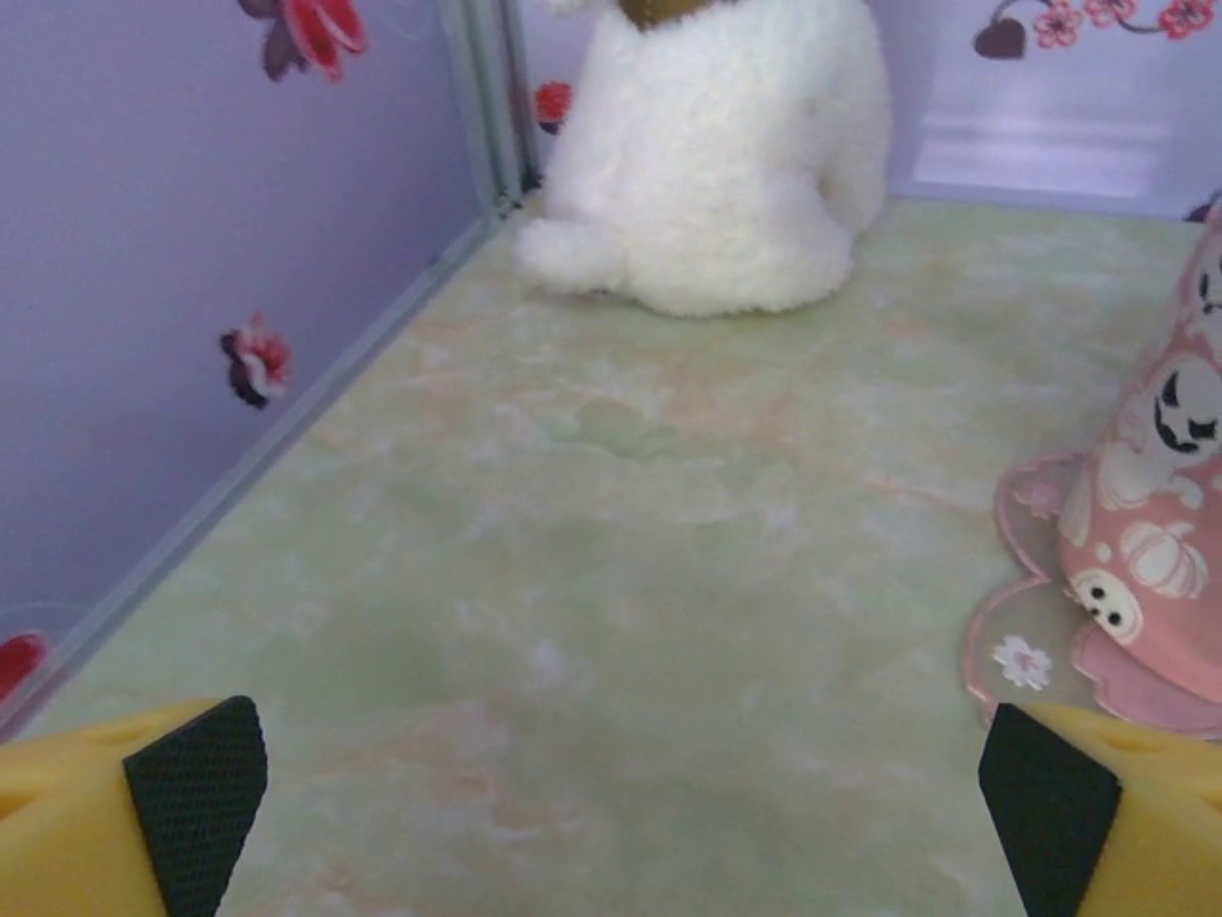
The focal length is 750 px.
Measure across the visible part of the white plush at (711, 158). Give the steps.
Physical span ≈ 14.5 cm
Edges: (550, 158), (886, 158)
Span in the image = 886 - 550 = 336 px
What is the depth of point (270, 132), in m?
0.324
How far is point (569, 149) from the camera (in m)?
0.297
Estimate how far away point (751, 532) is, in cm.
23.8
